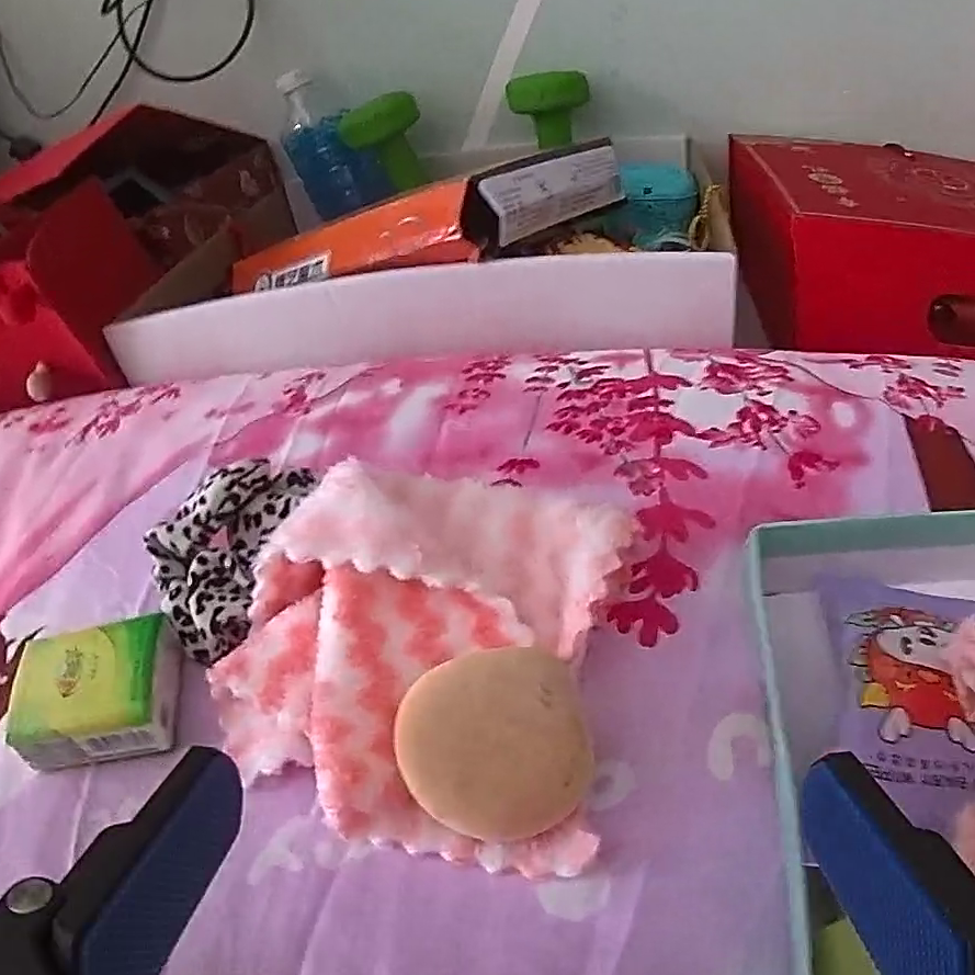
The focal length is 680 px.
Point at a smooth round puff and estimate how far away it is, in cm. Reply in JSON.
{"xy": [494, 743], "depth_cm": 16.2}
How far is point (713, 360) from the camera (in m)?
0.31
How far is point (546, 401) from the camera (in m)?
0.30
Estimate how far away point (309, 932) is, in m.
0.15
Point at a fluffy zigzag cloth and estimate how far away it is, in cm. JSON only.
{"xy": [417, 594], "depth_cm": 19.6}
